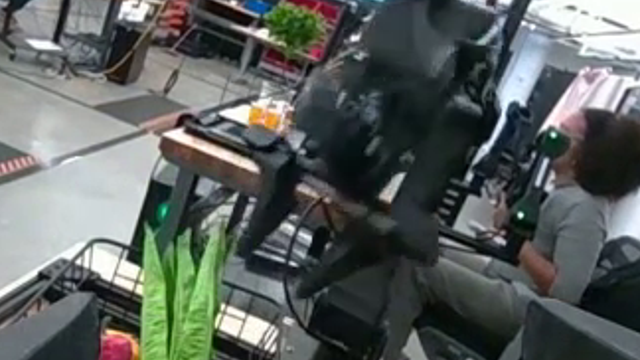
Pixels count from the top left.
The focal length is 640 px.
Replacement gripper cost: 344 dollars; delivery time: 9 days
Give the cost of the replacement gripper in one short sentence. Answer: The replacement gripper costs 344 dollars.
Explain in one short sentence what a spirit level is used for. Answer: A spirit level is used to check whether a surface is level or upright.
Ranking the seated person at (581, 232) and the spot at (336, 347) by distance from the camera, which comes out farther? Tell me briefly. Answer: The seated person at (581, 232), it's more distant.
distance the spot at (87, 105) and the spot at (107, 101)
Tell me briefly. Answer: The distance is about 24 cm.
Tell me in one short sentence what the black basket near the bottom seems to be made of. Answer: The basket seems to be made of metal wire.
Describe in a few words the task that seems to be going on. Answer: Operating robotic equipment while seated
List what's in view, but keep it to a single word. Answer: Plants
